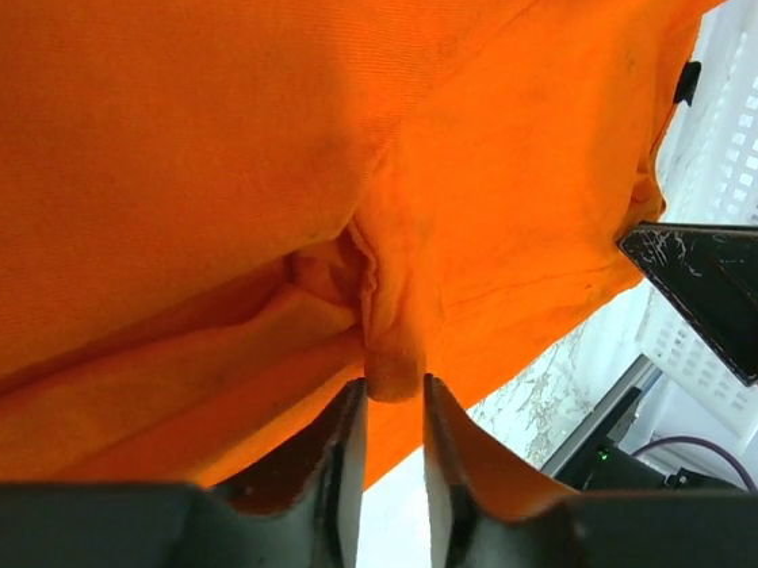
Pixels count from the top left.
(1) The orange cloth located at (x=234, y=203) is where the white perforated basket located at (x=739, y=162) has to end up. Which way does it move, left or right?
(A) right
(B) left
Solution: B
(2) Which is true of the white perforated basket located at (x=739, y=162) compared with the orange cloth located at (x=234, y=203): it is farther from the camera, or it is closer to the camera?
(A) closer
(B) farther
Solution: B
